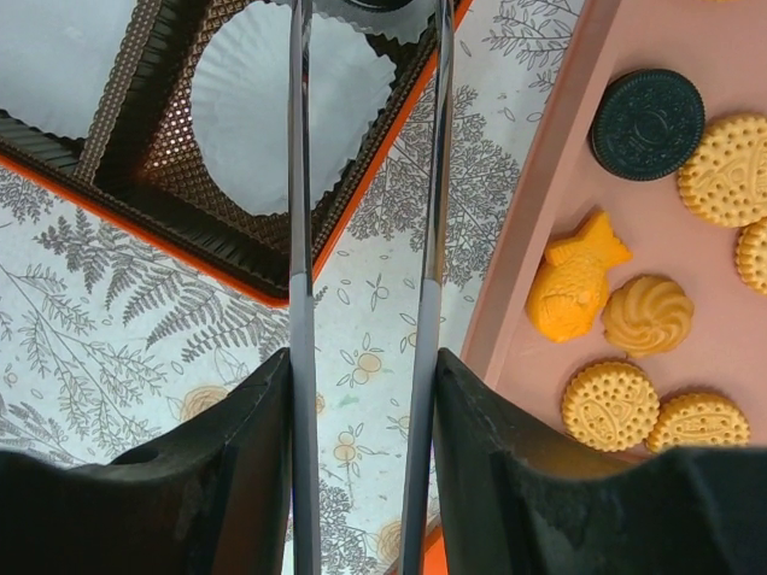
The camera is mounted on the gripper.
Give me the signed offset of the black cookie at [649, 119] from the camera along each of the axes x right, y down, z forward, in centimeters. (11.8, -7.2, 21.8)
